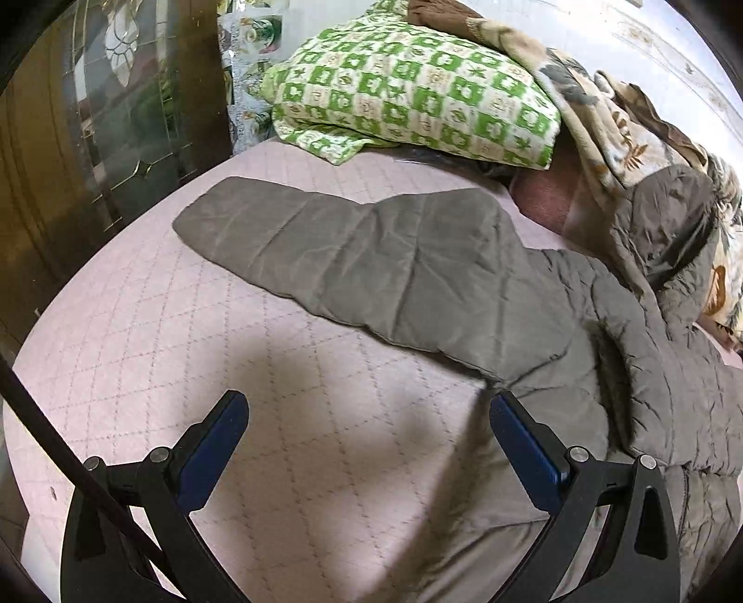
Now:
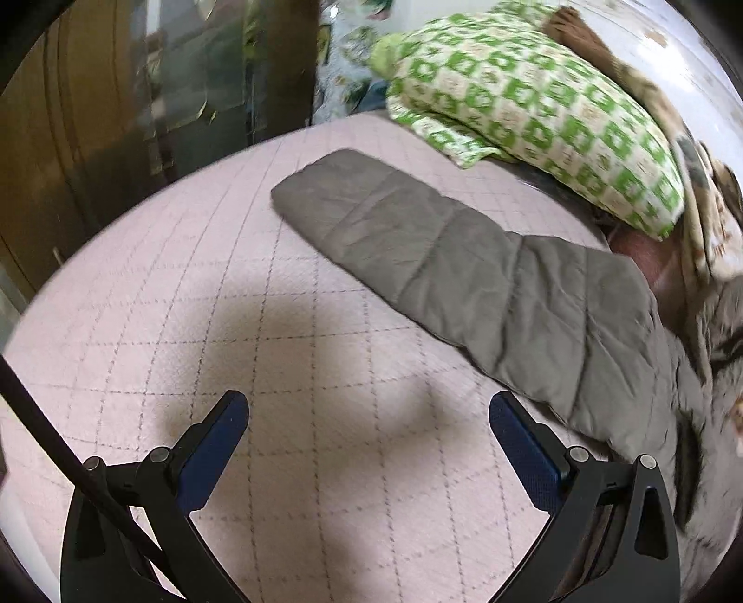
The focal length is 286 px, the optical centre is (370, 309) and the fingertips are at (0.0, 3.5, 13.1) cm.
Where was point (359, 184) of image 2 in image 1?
[232, 202]
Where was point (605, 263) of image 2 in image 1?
[444, 199]
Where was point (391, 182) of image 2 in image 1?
[257, 194]
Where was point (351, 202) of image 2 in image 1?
[224, 218]
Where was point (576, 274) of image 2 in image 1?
[413, 218]
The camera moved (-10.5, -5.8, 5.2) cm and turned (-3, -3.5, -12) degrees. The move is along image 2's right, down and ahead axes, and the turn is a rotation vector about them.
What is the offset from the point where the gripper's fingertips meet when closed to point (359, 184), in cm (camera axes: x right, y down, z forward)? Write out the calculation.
In image 1: (232, 202)
Lens distortion: too large to triangulate
Depth by eye ≈ 24.2 cm
Right of the camera ≈ -1.0 cm
Down from the camera ≈ -11.3 cm
From the fingertips = (right, down, depth) - fingertips = (-1.0, -11.3, 24.2) - (0.0, 3.5, 13.1) = (-1.0, -14.8, 11.1) cm
Would closing now pinch that exact spot? no
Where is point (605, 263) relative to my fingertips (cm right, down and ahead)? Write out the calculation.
In image 1: (444, 199)
Lens distortion: too large to triangulate
Depth by eye ≈ 19.2 cm
Right of the camera ≈ 21.4 cm
Down from the camera ≈ -4.1 cm
From the fingertips = (right, down, depth) - fingertips = (21.4, -4.1, 19.2) - (0.0, 3.5, 13.1) = (21.4, -7.6, 6.1) cm
Would closing now pinch that exact spot? no
